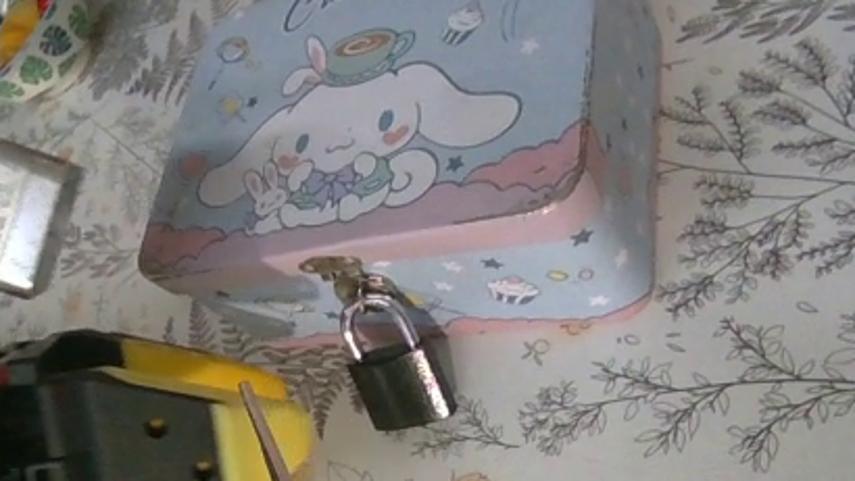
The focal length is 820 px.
<question>Ignore everything else; how wide is the padlock (inches)? Digits only.</question>
<answer>1.1</answer>
<question>What is the distance between the cartoon box at <432, 113> and the padlock at <399, 380>, measured point to point (inches)? Digits only.</question>
<answer>3.5</answer>
<question>The padlock, length end to end (inches)? Digits only.</question>
<answer>2.0</answer>
